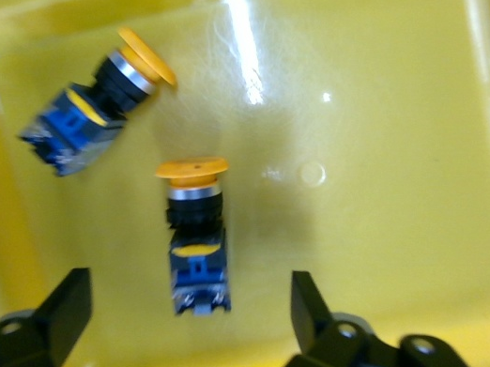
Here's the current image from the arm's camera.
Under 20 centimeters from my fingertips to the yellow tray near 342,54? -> Yes.
